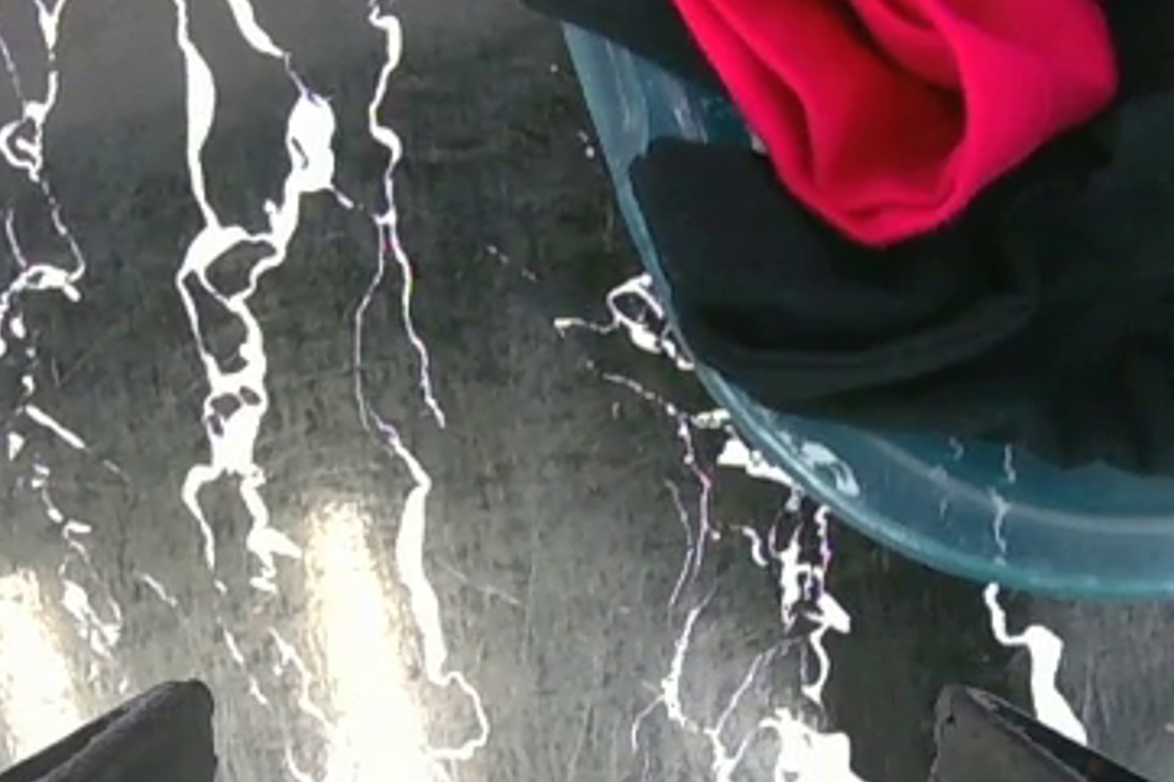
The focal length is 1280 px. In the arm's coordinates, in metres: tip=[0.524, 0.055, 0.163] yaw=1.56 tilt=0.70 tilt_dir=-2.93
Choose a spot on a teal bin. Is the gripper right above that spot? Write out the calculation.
Teal bin: at (971, 507)
Where the gripper would land: (687, 515)
Error right in the image: about 0.053 m
Error up in the image: about 0.017 m
Image right, in the arm's axes = (cos(yaw), sin(yaw)) = (cos(1.56), sin(1.56)) = (0.011, 1.000)
Image up, in the arm's axes = (-sin(yaw), cos(yaw)) = (-1.000, 0.011)
Move = error right * image right + error up * image up = 0.053 * (0.011, 1.000) + 0.017 * (-1.000, 0.011) = (-0.016, 0.053) m
Target = tip + move = (0.524, 0.055) + (-0.016, 0.053) = (0.508, 0.108) m
Length of the move = sqrt((-0.016)^2 + 0.053^2) = 0.055 m
Lined up (within 0.02 m)? 0.055 >= 0.02, so no
